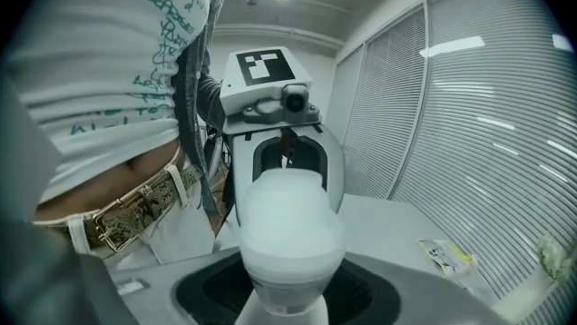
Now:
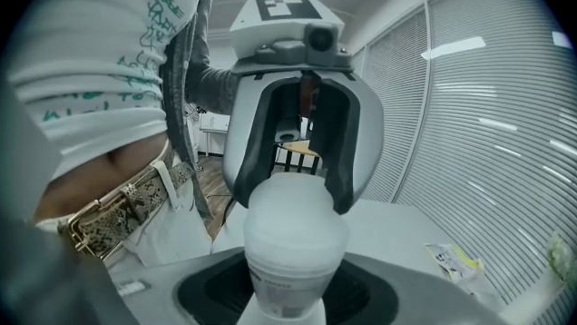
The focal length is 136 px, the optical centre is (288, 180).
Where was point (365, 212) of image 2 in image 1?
[361, 209]
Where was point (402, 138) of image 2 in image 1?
[398, 136]
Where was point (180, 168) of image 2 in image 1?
[190, 170]
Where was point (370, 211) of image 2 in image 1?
[366, 207]
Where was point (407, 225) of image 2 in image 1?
[402, 221]
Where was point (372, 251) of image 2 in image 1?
[366, 245]
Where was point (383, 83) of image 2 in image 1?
[380, 81]
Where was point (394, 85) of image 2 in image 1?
[391, 83]
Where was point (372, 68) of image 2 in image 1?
[370, 66]
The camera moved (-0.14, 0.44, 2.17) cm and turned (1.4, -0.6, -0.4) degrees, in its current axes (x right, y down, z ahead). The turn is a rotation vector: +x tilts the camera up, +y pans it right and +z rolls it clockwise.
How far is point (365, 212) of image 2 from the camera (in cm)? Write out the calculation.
Match in image 1: (361, 209)
Lens distortion: too large to triangulate
Estimated depth: about 55.9 cm
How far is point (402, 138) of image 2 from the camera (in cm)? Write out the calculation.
Match in image 1: (398, 136)
Lens distortion: too large to triangulate
Estimated depth: about 91.2 cm
